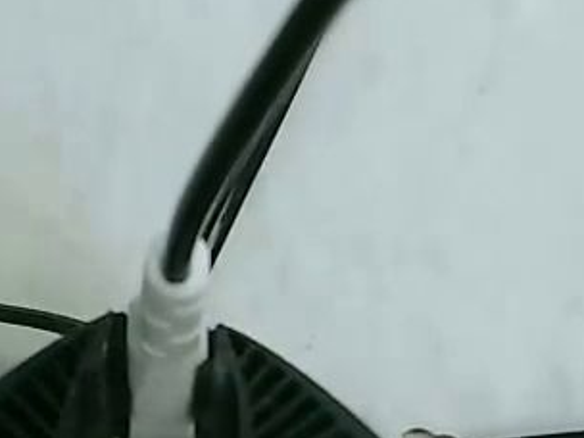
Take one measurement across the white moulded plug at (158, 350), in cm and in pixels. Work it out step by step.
Real size ≈ 1.2 cm
Opposite edges: (128, 348), (205, 355)
Size in pixels = √((205 − 128)² + (355 − 348)²) = 77 px
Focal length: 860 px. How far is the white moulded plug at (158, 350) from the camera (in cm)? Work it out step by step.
Distance = focal length × real size ÷ size in pixels = 860 × 1.2 ÷ 77 = 13.4 cm
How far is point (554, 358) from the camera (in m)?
0.173
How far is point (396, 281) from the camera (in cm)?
18.6
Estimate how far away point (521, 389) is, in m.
0.173
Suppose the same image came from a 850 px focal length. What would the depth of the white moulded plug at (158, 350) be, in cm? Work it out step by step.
Distance = focal length × real size ÷ size in pixels = 850 × 1.2 ÷ 77 = 13.2 cm
